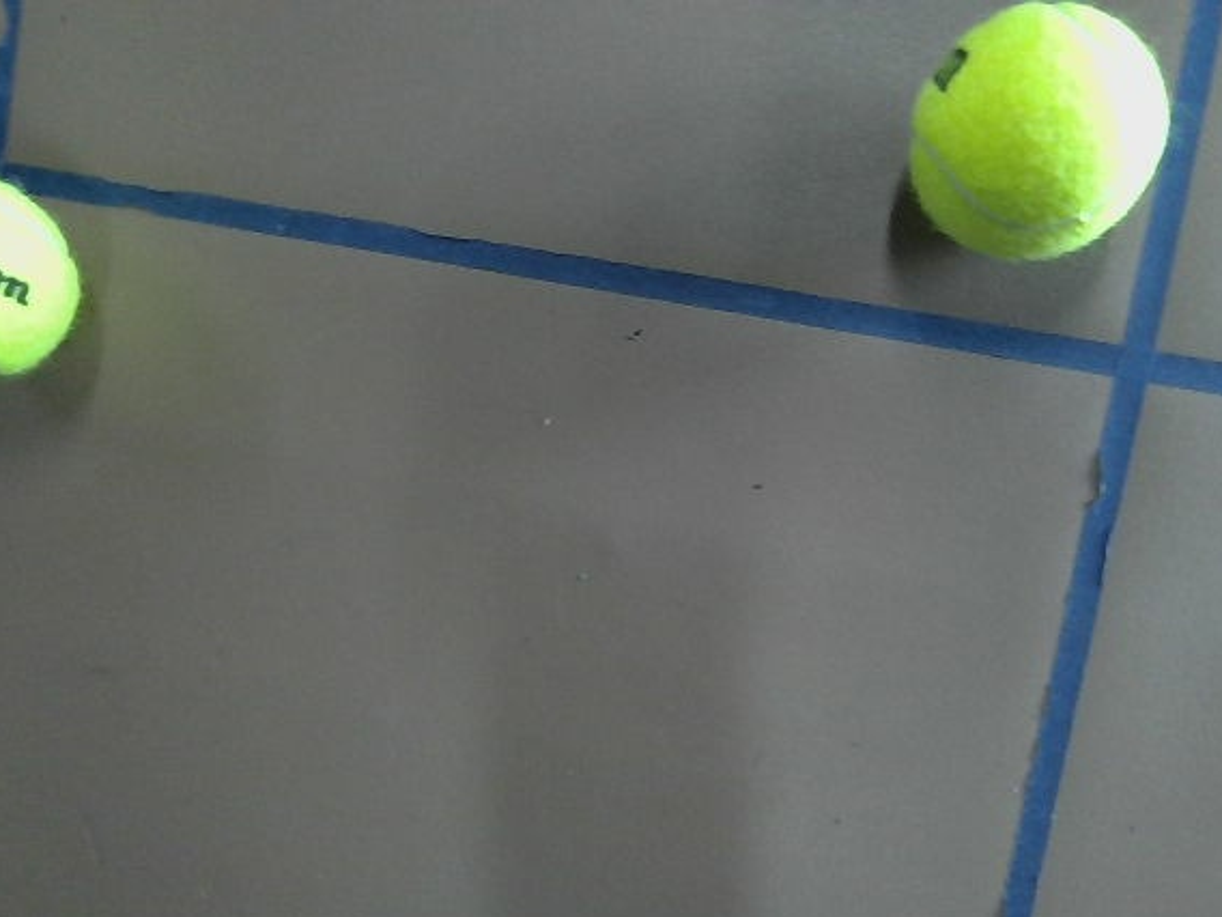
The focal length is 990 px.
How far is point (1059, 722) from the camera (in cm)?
32.4
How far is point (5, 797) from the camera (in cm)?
37.4
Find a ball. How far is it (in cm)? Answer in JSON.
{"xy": [1040, 119], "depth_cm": 25.1}
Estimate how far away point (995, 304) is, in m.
0.318
